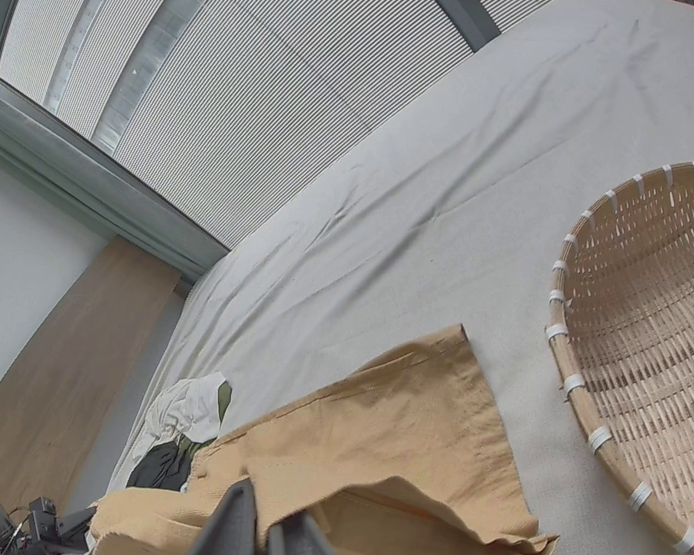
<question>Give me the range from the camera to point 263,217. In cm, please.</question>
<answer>133.7 centimeters</answer>
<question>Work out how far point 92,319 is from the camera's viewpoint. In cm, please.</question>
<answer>90.6 centimeters</answer>
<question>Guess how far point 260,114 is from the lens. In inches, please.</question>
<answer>42.4 inches</answer>
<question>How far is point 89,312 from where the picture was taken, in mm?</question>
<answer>910 millimeters</answer>
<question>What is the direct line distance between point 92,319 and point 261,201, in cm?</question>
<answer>86.9 centimeters</answer>
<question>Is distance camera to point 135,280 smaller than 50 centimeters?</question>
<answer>no</answer>
